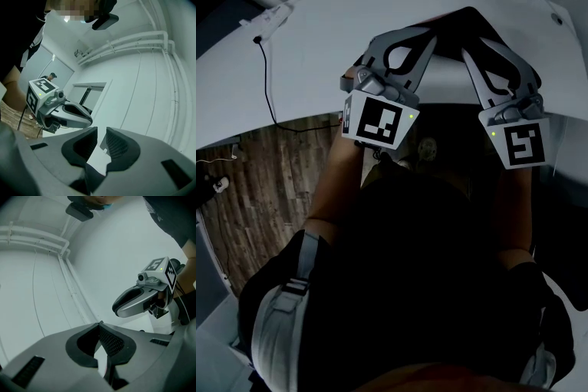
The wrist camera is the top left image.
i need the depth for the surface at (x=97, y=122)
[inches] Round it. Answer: 38 in
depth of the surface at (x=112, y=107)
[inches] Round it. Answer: 36 in
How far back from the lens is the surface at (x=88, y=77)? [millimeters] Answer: 1949 mm
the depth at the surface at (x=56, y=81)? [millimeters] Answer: 2386 mm
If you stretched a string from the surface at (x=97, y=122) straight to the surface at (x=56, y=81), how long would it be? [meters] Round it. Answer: 2.71 m
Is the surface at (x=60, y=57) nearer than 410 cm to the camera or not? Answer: Yep
